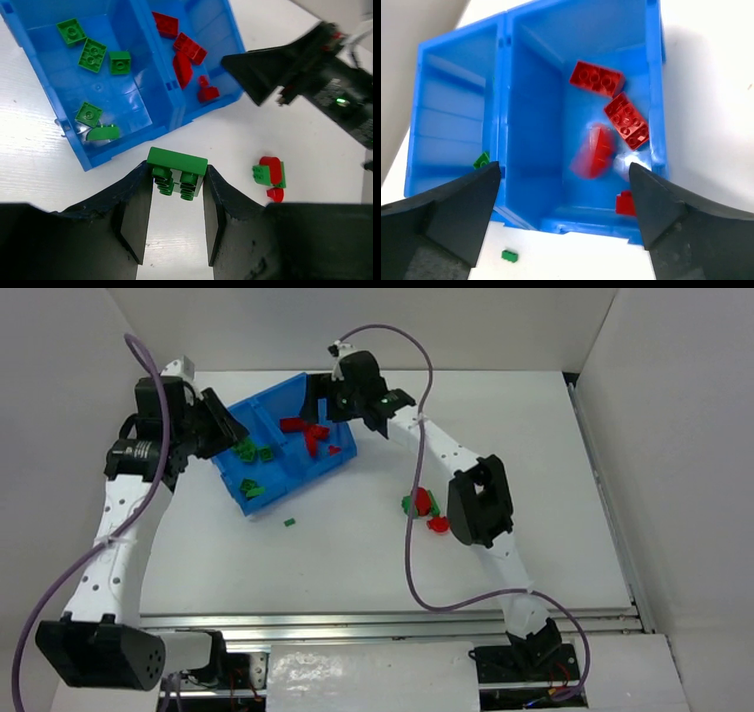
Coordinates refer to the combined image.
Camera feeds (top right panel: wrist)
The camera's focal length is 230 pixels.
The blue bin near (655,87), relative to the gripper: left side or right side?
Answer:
To reach the blue bin near (655,87), the hand has to go right.
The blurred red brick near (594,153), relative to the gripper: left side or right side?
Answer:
To reach the blurred red brick near (594,153), the hand has to go right.
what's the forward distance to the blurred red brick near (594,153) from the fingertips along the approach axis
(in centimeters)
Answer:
The remaining forward travel before the fingers are even with the blurred red brick near (594,153) is 7.5 cm.
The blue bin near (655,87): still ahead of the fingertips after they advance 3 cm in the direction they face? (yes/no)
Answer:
yes
